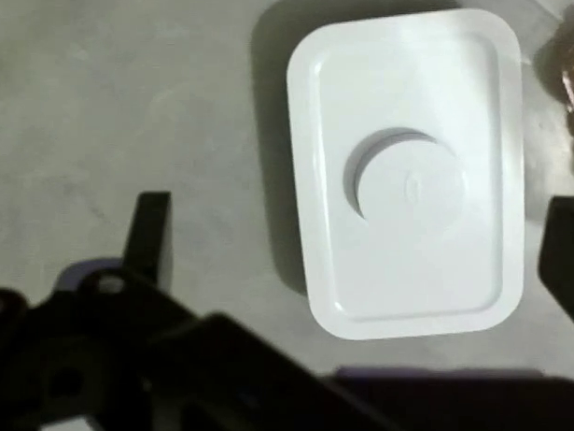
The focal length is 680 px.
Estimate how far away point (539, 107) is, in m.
0.344
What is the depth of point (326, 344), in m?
0.387
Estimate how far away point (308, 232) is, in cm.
33.3
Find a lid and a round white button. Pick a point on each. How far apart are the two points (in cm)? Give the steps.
Lid: at (402, 79), depth ≈ 31.3 cm
Round white button: at (410, 182), depth ≈ 31.6 cm
Difference across the image ≈ 4.7 cm
Depth difference = 31.6 − 31.3 = 0.3 cm
Total distance = √(difference across the image² + depth difference²) = √(4.7² + 0.3²) = 4.7 cm
